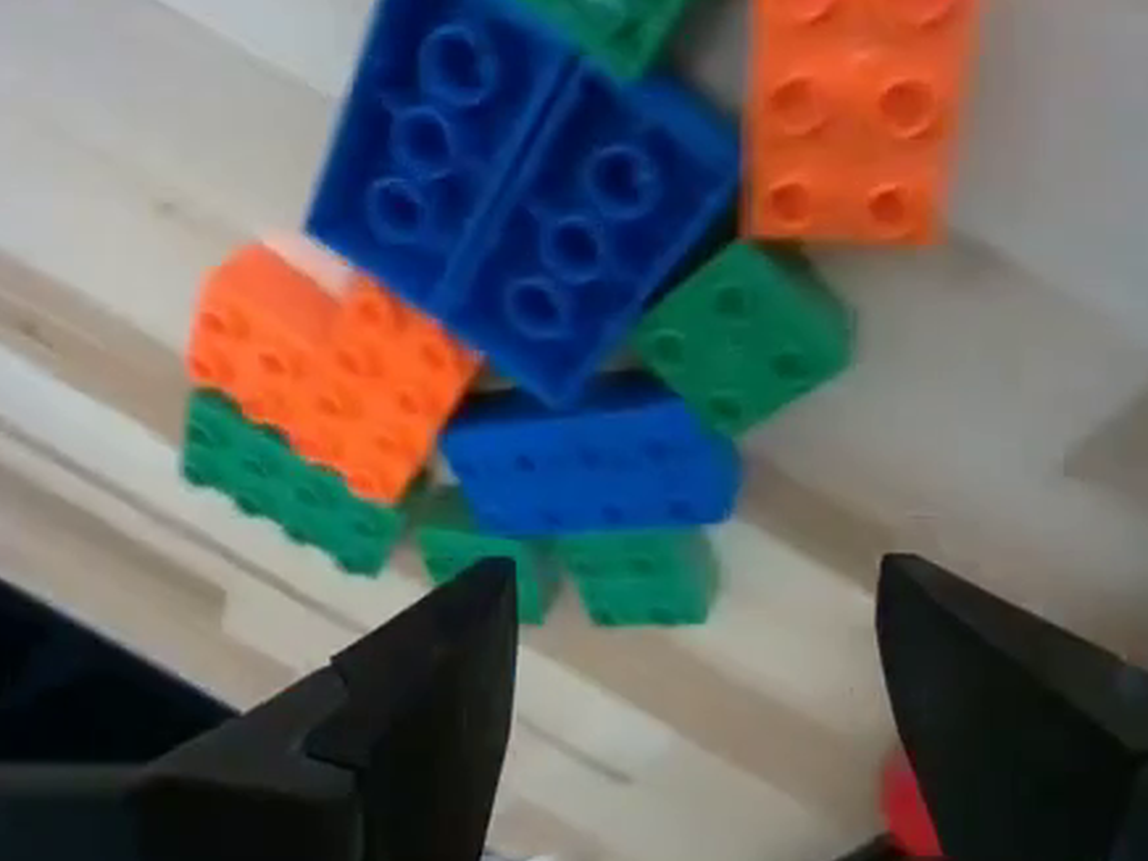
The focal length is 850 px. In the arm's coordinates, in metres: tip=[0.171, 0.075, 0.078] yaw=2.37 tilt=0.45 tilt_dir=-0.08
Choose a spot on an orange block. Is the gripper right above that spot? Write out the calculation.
Orange block: pixel (859, 32)
Going straight down, the gripper lands at: (786, 362)
Error right in the picture ≈ 0.004 m
Error up in the picture ≈ 0.056 m
Picture right, in the arm's axes = (cos(yaw), sin(yaw)) = (cos(2.37), sin(2.37)) = (-0.717, 0.697)
Picture up, in the arm's axes = (-sin(yaw), cos(yaw)) = (-0.697, -0.717)
Move = error right * picture right + error up * picture up = 0.004 * (-0.717, 0.697) + 0.056 * (-0.697, -0.717) = (-0.042, -0.037) m
Goal = tip + move = (0.171, 0.075) + (-0.042, -0.037) = (0.129, 0.038) m
Distance to move = sqrt((-0.042)^2 + (-0.037)^2) = 0.056 m
Lined up (within 0.02 m)? 0.056 >= 0.02, so no
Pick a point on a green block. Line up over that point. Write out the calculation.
Green block: pixel (743, 340)
Going straight down, the gripper lands at: (786, 362)
Error right in the picture ≈ -0.008 m
Error up in the picture ≈ 0.002 m
Picture right, in the arm's axes = (cos(yaw), sin(yaw)) = (cos(2.37), sin(2.37)) = (-0.717, 0.697)
Picture up, in the arm's axes = (-sin(yaw), cos(yaw)) = (-0.697, -0.717)
Move = error right * picture right + error up * picture up = -0.008 * (-0.717, 0.697) + 0.002 * (-0.697, -0.717) = (0.004, -0.007) m
Goal = tip + move = (0.171, 0.075) + (0.004, -0.007) = (0.175, 0.068) m
Distance to move = sqrt(0.004^2 + (-0.007)^2) = 0.008 m
Lined up to begin with (within 0.02 m)? 0.008 < 0.02, so yes
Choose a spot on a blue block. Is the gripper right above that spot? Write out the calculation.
Blue block: pixel (609, 467)
Going straight down, the gripper lands at: (786, 362)
Error right in the picture ≈ -0.034 m
Error up in the picture ≈ -0.033 m
Picture right, in the arm's axes = (cos(yaw), sin(yaw)) = (cos(2.37), sin(2.37)) = (-0.717, 0.697)
Picture up, in the arm's axes = (-sin(yaw), cos(yaw)) = (-0.697, -0.717)
Move = error right * picture right + error up * picture up = -0.034 * (-0.717, 0.697) + (-0.033) * (-0.697, -0.717) = (0.047, 0.000) m
Goal = tip + move = (0.171, 0.075) + (0.047, 0.000) = (0.218, 0.075) m
Distance to move = sqrt(0.047^2 + 0.000^2) = 0.047 m
Lined up (within 0.02 m)? 0.047 >= 0.02, so no
